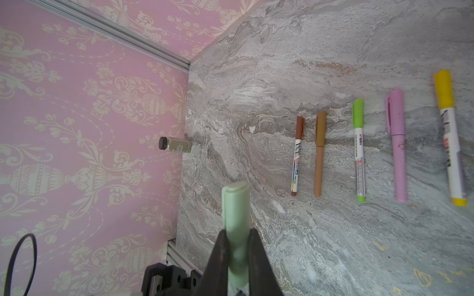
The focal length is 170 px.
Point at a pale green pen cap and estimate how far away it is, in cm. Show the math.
Pixel: (236, 192)
Endpoints: (226, 235), (249, 234)
Size in pixels = √((249 − 226)² + (235 − 234)²) = 23 px
Real size ≈ 1.1 cm
Distance = focal length × real size / size in pixels = 170 × 1.1 / 23 = 8.1 cm
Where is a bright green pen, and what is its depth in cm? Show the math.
Pixel: (358, 107)
Endpoints: (357, 99), (360, 201)
Size in pixels = √((360 − 357)² + (201 − 99)²) = 102 px
Real size ≈ 14.1 cm
Distance = focal length × real size / size in pixels = 170 × 14.1 / 102 = 23.5 cm
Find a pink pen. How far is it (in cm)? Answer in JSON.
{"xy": [394, 100], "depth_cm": 22.0}
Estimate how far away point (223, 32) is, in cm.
56.4
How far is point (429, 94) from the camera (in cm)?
20.5
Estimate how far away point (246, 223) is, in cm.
8.3
